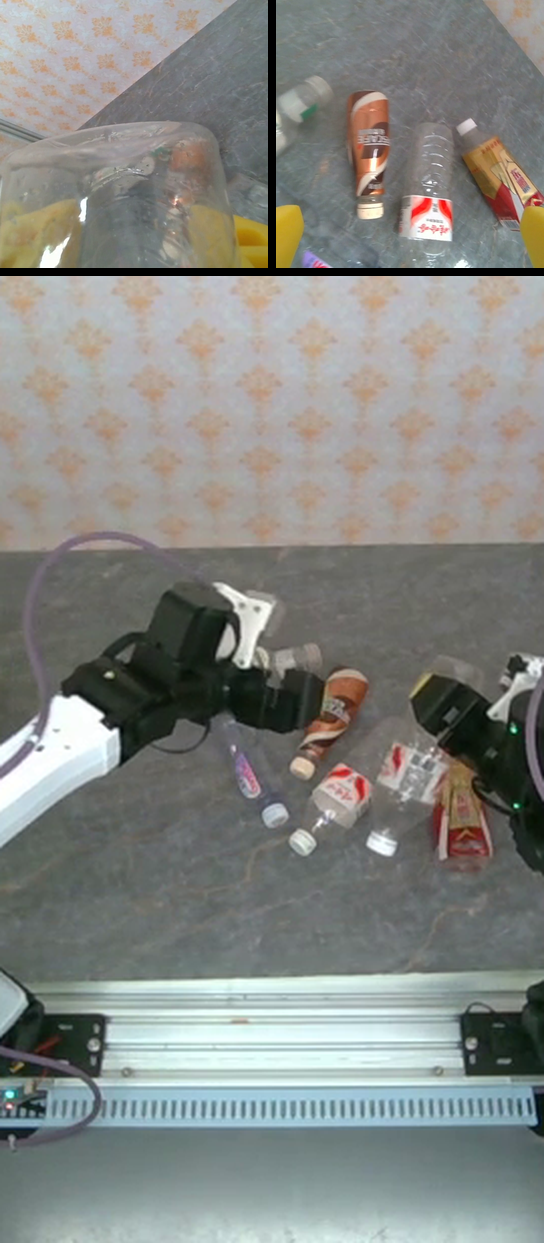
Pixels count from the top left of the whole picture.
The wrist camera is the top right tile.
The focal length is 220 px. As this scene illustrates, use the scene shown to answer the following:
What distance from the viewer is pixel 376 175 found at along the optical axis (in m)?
0.276

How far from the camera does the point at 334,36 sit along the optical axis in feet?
1.257

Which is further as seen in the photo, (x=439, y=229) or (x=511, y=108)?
(x=511, y=108)

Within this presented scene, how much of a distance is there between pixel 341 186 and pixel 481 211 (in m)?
0.221

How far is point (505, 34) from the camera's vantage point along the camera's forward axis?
567mm

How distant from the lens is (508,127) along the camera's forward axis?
444 millimetres

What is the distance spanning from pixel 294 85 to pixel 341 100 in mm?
71

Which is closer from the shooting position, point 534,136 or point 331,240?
point 331,240

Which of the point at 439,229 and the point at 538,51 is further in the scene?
the point at 538,51

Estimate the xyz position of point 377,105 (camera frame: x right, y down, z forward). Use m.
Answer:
(-0.043, -0.038, 0.291)

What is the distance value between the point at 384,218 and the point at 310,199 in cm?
9.9

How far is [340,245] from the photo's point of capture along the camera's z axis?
0.879 ft

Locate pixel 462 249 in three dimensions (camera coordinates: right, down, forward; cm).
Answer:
(7.6, 16.7, 31.7)

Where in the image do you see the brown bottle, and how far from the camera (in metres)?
[368,145], 0.272 metres

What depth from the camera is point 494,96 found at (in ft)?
1.521

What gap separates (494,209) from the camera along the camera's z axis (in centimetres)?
34.3

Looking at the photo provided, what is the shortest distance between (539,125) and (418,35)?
324 mm

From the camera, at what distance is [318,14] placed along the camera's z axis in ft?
1.273
